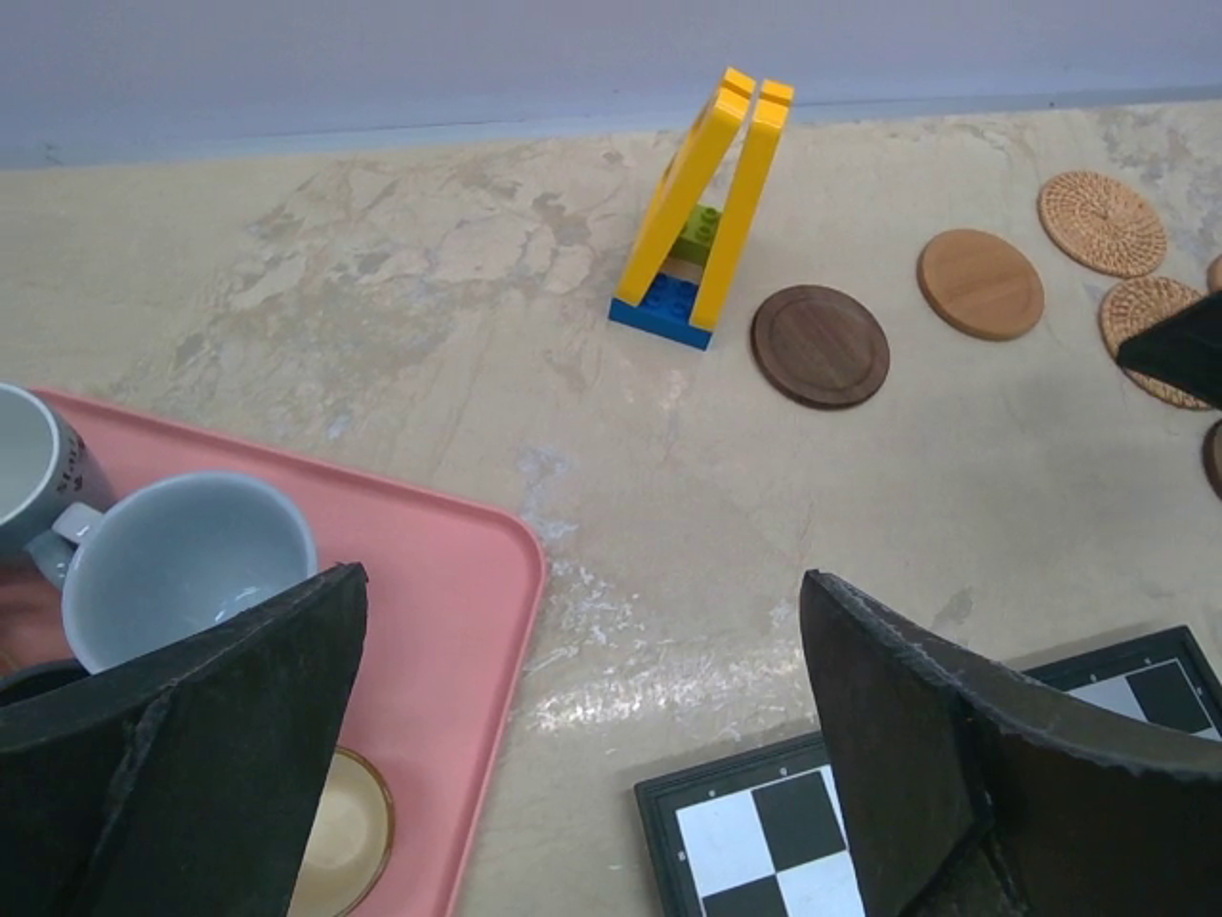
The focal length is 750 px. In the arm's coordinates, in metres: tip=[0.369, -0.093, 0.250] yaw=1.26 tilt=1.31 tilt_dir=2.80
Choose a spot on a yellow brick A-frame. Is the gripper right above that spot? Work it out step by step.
Yellow brick A-frame: pixel (737, 218)
Spot straight below the gripper: (549, 735)
Error right in the picture ≈ 0.085 m
Error up in the picture ≈ 0.243 m
Picture right, in the arm's axes = (cos(yaw), sin(yaw)) = (cos(1.26), sin(1.26)) = (0.306, 0.952)
Picture up, in the arm's axes = (-sin(yaw), cos(yaw)) = (-0.952, 0.306)
Move = error right * picture right + error up * picture up = 0.085 * (0.306, 0.952) + 0.243 * (-0.952, 0.306) = (-0.205, 0.155) m
Target = tip + move = (0.369, -0.093) + (-0.205, 0.155) = (0.164, 0.062) m
Distance to move = sqrt((-0.205)^2 + 0.155^2) = 0.257 m
Lined up (within 0.02 m)? 0.257 >= 0.02, so no
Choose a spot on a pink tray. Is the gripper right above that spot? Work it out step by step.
Pink tray: pixel (459, 574)
Spot straight below the gripper: (549, 735)
Error right in the picture ≈ -0.049 m
Error up in the picture ≈ 0.078 m
Picture right, in the arm's axes = (cos(yaw), sin(yaw)) = (cos(1.26), sin(1.26)) = (0.306, 0.952)
Picture up, in the arm's axes = (-sin(yaw), cos(yaw)) = (-0.952, 0.306)
Move = error right * picture right + error up * picture up = -0.049 * (0.306, 0.952) + 0.078 * (-0.952, 0.306) = (-0.089, -0.023) m
Target = tip + move = (0.369, -0.093) + (-0.089, -0.023) = (0.280, -0.116) m
Distance to move = sqrt((-0.089)^2 + (-0.023)^2) = 0.092 m
Lined up (within 0.02 m)? 0.092 >= 0.02, so no
